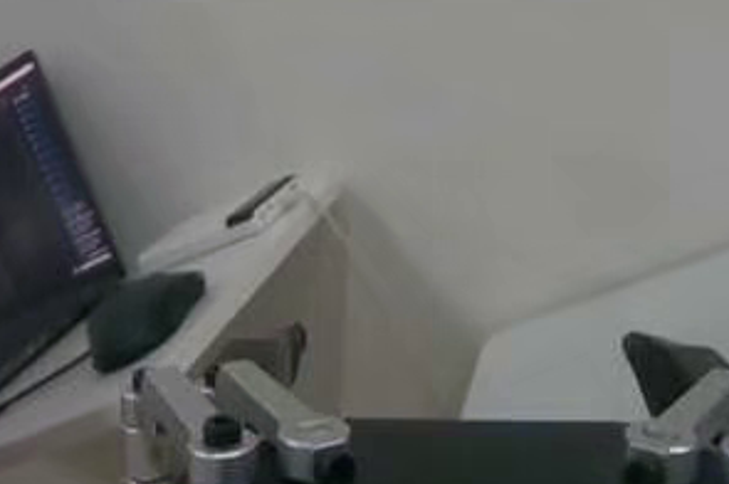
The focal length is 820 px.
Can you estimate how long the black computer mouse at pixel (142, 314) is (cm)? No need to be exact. 9
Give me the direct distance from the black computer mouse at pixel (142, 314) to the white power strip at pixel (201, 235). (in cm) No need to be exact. 21
